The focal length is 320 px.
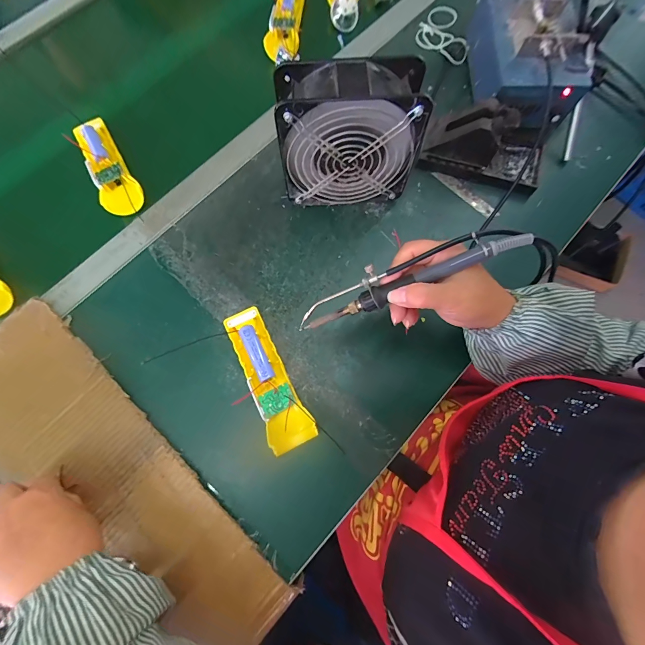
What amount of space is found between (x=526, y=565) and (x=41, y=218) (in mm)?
732

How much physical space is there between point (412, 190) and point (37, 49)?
3.969 feet

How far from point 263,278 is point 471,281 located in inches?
9.42

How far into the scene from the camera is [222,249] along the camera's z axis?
1.352 feet

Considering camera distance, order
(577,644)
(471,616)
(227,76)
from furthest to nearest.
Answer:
(227,76), (471,616), (577,644)

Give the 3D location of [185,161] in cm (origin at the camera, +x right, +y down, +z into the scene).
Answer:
(-52.7, -61.9, 122.6)

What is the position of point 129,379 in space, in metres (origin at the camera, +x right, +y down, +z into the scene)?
(-0.221, 0.065, 0.365)

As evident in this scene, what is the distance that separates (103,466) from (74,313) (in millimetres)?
183

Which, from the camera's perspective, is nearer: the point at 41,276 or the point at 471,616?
the point at 471,616

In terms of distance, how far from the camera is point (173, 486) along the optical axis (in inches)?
13.08

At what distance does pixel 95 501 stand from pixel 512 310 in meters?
0.452

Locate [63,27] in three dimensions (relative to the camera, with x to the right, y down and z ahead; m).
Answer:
(-0.704, -0.800, 0.867)

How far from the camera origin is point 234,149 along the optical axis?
0.445m

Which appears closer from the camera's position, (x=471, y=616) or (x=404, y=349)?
(x=471, y=616)

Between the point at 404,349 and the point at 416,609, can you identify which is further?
the point at 404,349

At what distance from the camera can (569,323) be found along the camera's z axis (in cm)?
28.9

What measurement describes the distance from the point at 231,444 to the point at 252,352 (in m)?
0.106

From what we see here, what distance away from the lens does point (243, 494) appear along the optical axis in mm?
341

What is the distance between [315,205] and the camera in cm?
42.5

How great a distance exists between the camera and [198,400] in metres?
0.364

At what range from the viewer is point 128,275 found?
15.70 inches

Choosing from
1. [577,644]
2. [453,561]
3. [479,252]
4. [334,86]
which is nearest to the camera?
[577,644]

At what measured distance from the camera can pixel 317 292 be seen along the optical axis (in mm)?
398
